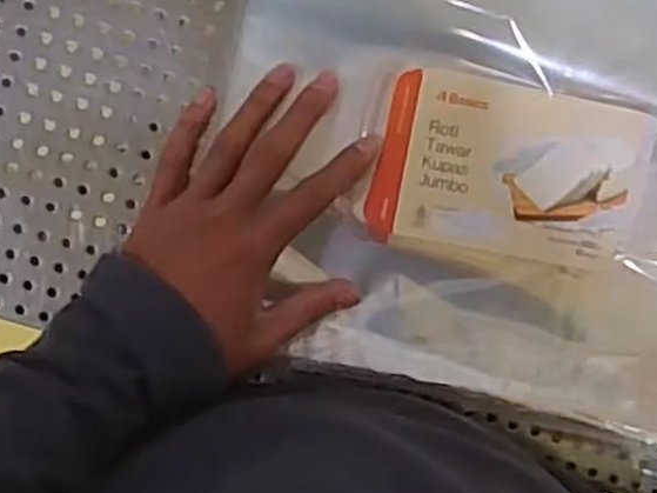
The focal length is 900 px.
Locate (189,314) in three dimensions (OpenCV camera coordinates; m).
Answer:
(-0.065, 0.032, 0.421)

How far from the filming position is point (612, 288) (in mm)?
477

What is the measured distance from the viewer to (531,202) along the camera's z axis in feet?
1.537

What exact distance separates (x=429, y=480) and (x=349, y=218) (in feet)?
0.545

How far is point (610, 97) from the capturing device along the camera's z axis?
0.460 m

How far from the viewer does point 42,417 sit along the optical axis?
0.376 meters

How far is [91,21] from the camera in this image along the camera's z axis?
463 millimetres

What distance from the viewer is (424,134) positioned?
0.463 metres

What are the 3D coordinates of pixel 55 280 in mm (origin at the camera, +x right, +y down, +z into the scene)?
(-145, 18, 479)

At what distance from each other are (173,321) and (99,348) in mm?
36

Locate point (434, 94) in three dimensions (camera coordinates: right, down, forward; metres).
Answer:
(0.055, -0.078, 0.458)

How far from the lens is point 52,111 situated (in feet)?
1.537

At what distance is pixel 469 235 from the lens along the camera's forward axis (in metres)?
0.473

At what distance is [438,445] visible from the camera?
377 millimetres

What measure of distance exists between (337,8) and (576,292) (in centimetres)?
19.4

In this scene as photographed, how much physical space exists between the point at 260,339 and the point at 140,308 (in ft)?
0.217
